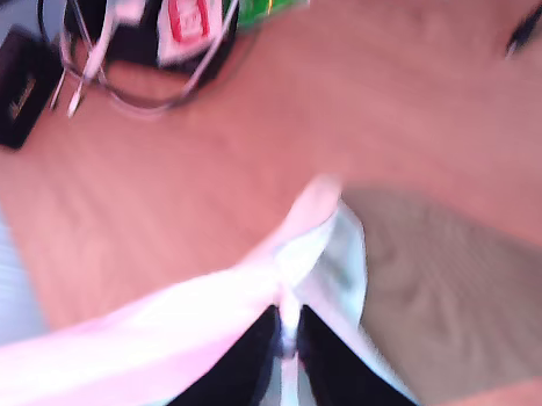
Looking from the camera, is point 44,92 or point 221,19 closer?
point 221,19

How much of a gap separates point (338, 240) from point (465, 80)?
0.136 metres

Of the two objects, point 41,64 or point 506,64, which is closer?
point 506,64

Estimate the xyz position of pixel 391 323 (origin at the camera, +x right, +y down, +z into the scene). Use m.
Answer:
(0.075, 0.075, 0.326)

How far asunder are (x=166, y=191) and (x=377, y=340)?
27.5 cm

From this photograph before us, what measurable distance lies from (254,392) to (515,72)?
0.307 m

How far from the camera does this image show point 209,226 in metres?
0.464

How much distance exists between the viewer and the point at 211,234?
0.459 metres

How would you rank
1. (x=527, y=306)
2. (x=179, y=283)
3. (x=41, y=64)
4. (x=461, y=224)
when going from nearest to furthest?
(x=527, y=306) → (x=461, y=224) → (x=179, y=283) → (x=41, y=64)

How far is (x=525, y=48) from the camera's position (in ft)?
1.078

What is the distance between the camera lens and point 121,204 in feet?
1.859

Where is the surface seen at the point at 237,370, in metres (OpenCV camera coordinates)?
(-0.006, 0.030, 0.095)

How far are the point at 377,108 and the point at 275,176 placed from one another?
0.099 meters

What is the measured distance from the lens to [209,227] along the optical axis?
0.463 meters

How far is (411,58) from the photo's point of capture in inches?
15.05

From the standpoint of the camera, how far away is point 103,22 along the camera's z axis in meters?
0.657

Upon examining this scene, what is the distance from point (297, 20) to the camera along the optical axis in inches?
18.73

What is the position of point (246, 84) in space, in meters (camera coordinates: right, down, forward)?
(-0.023, -0.111, 0.494)

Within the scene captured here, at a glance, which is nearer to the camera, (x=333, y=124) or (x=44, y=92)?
(x=333, y=124)

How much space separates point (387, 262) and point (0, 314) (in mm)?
949

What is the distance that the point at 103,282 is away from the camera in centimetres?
54.1

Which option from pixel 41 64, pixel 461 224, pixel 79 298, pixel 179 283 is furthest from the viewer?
pixel 41 64

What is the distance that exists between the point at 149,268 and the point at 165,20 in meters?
0.269
